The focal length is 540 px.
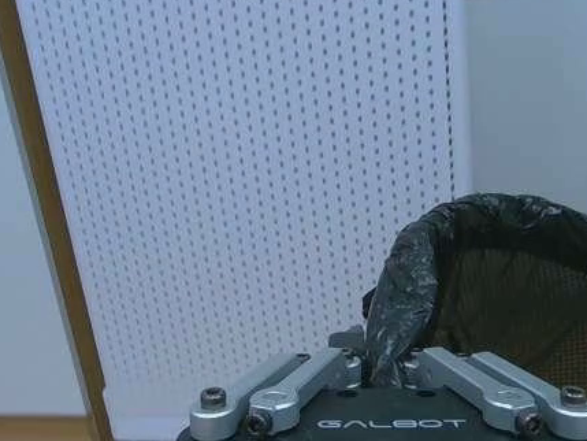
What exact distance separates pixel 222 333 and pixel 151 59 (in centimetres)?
37.5

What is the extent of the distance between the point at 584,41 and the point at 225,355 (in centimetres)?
89.7

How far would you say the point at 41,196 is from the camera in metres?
0.820

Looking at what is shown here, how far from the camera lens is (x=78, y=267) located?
796 millimetres

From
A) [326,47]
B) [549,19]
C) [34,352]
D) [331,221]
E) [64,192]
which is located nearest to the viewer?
[326,47]

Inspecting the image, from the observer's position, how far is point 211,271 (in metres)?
0.745

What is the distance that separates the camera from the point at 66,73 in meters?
0.714

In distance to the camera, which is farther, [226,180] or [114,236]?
[114,236]

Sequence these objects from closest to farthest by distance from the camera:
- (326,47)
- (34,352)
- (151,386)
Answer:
1. (326,47)
2. (151,386)
3. (34,352)

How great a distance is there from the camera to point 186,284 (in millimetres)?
760

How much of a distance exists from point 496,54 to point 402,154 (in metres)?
0.568

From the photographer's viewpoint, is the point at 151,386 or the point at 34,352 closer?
the point at 151,386

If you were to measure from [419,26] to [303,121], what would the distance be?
0.570ft

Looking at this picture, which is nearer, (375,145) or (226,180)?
(375,145)

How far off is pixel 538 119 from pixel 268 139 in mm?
679

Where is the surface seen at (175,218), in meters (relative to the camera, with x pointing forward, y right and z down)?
(0.735, -0.155, -0.003)

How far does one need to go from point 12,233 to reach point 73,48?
0.302 m

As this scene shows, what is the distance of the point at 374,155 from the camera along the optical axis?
647 millimetres

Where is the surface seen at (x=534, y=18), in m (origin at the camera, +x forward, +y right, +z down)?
(1.022, 0.477, -0.401)

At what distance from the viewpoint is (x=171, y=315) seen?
78.1cm

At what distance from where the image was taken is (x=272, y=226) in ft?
2.310

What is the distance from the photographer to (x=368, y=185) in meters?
0.659

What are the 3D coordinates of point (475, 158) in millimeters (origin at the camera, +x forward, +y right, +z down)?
(1113, 386, -132)
